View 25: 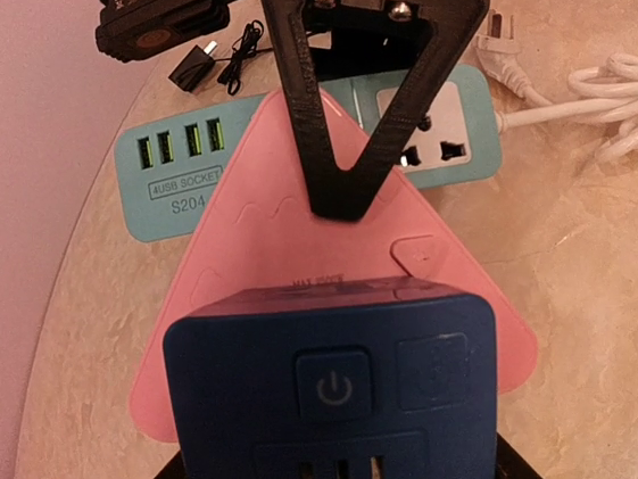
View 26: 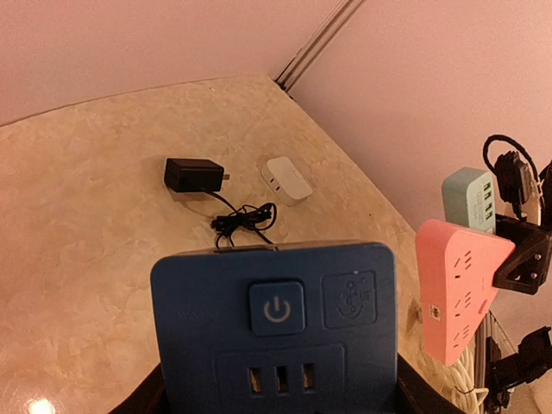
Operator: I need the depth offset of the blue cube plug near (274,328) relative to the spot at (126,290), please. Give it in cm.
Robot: -14.5
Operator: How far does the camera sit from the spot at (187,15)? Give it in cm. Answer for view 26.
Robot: 29.7
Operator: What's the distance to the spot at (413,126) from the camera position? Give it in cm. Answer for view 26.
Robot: 58.1
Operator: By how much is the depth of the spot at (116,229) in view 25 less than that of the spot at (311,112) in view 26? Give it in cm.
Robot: 26.2
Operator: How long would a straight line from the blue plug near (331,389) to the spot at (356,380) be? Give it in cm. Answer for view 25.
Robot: 0.4
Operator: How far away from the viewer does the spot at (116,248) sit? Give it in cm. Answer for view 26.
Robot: 22.1
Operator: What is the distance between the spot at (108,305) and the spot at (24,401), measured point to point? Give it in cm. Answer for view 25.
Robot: 30.3
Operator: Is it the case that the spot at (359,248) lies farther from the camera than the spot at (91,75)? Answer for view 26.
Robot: no
